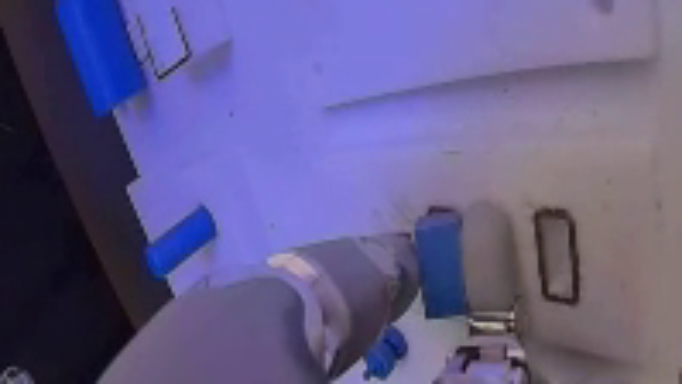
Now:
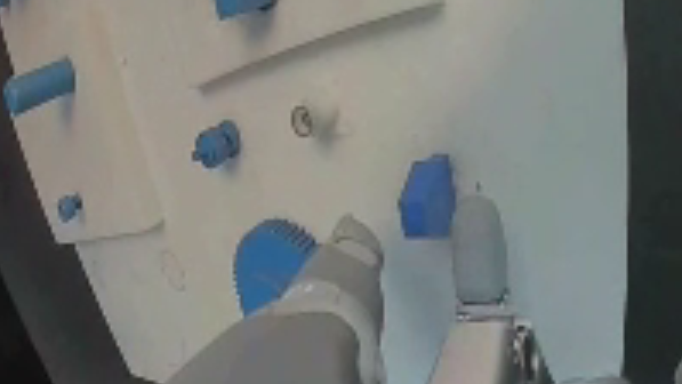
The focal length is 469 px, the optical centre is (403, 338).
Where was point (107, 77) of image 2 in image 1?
[255, 235]
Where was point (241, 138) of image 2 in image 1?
[412, 349]
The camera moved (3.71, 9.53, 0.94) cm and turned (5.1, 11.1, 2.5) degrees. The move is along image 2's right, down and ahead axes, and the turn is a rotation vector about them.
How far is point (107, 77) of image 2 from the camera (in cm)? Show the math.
In image 1: (255, 235)
Lens distortion: too large to triangulate
Depth by eye ~ 20.8 cm
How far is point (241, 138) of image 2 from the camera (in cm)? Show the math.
In image 1: (412, 349)
Lens distortion: too large to triangulate
Depth by eye ~ 19.6 cm
